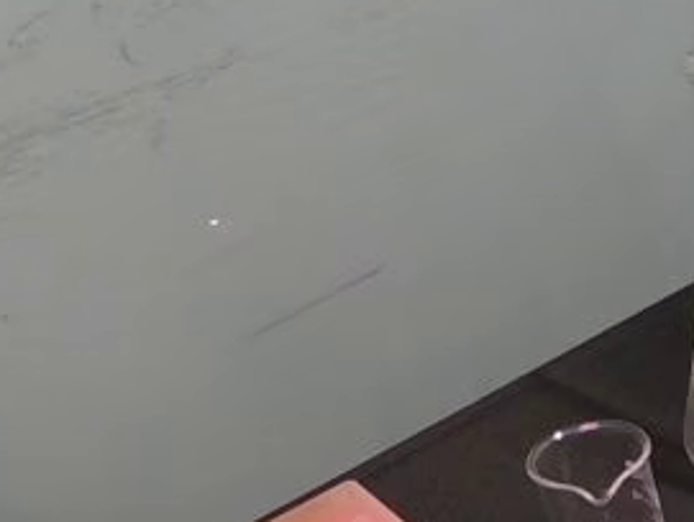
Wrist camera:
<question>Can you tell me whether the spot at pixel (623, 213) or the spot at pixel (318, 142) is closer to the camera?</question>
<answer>the spot at pixel (318, 142)</answer>
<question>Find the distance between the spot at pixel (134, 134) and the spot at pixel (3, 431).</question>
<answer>0.206 meters</answer>
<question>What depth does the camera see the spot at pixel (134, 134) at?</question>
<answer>0.629 meters</answer>
